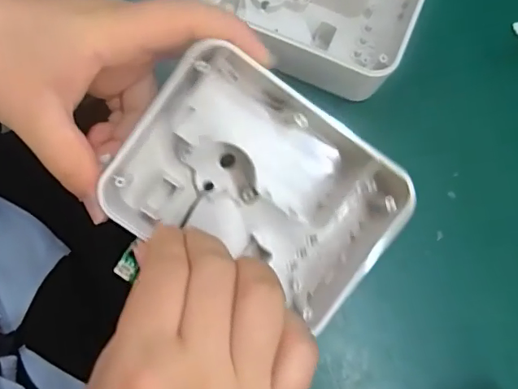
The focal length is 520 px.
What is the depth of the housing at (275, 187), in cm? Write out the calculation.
Endpoints: (145, 111), (371, 267)
Real size ≈ 14.1 cm
Size in pixels = √((371 − 145)² + (267 − 111)²) = 275 px
Distance = focal length × real size ÷ size in pixels = 520 × 14.1 ÷ 275 = 26.7 cm
